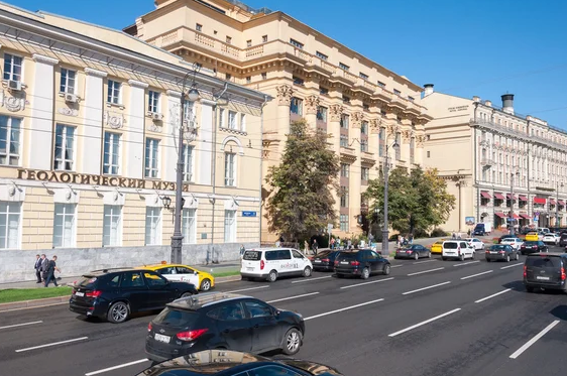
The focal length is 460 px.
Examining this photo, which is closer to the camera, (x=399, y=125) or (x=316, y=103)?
(x=316, y=103)

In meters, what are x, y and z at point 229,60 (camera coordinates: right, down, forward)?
(-5.61, -13.22, 48.07)

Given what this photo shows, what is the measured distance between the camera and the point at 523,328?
42.1ft

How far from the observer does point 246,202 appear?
3587 cm

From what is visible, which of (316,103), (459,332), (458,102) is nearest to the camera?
(459,332)

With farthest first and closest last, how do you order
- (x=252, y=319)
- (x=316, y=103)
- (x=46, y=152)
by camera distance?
(x=316, y=103) → (x=46, y=152) → (x=252, y=319)

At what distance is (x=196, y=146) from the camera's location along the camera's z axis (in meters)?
32.2

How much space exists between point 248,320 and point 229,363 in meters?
4.25

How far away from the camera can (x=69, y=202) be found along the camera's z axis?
2537 cm

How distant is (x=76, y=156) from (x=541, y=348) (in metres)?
24.0

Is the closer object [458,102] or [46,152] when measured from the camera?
[46,152]

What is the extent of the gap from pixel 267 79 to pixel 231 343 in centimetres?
4165

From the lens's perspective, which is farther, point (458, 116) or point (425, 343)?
point (458, 116)

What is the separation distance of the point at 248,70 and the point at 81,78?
25.4 metres

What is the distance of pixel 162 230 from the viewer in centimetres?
3025

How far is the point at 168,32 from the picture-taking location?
44770mm

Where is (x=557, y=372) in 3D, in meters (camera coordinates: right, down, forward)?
(5.32, 3.58, 8.92)

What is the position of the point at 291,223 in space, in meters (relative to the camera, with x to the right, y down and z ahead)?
(0.66, 3.04, 39.78)

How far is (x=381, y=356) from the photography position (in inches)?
395

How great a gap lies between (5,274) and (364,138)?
1765 inches

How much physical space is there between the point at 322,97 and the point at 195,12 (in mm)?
16268

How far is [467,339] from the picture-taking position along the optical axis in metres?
11.5

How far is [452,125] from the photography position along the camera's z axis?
7818 centimetres
